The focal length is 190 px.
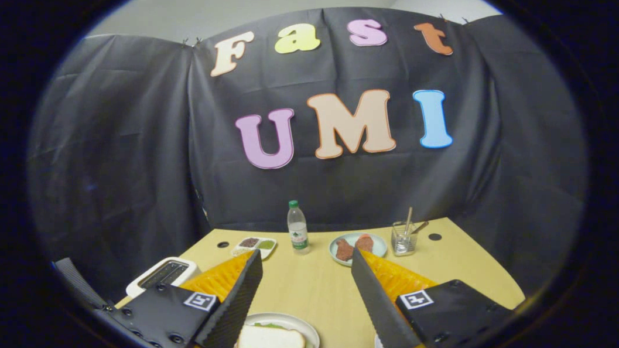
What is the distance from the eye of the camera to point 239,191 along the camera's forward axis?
952mm

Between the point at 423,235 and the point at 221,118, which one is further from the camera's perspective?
the point at 221,118

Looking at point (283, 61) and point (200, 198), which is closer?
point (283, 61)

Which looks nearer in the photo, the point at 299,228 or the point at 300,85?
the point at 299,228

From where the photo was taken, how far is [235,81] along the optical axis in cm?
85.6

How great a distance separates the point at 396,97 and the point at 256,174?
80.2 cm

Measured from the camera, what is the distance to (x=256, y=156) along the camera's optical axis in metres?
0.915

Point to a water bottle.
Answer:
(297, 228)

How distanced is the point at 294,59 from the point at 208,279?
1016 mm

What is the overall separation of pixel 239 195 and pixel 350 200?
563mm

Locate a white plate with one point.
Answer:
(307, 329)

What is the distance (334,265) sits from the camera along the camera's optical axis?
22.55 inches

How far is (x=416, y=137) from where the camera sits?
2.550 feet

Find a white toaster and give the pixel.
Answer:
[164,273]

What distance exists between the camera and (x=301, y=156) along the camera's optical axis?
88.2 centimetres

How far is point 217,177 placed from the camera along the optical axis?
0.943 metres

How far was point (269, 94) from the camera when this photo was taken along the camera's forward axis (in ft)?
2.769

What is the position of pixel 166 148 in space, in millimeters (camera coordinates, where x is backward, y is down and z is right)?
(-777, -156, -736)

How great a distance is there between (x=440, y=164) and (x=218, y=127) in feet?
3.706

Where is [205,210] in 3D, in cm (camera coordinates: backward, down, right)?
(-95.5, 23.3, -59.0)
